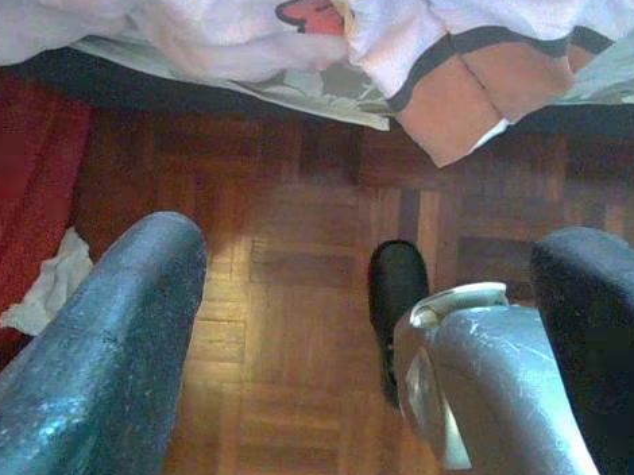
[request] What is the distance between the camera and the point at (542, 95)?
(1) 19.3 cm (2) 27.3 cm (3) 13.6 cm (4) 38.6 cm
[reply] 2
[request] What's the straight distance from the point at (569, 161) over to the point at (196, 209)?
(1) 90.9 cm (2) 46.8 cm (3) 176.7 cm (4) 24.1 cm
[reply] 2
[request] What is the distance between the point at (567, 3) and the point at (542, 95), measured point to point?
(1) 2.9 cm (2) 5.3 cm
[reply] 2
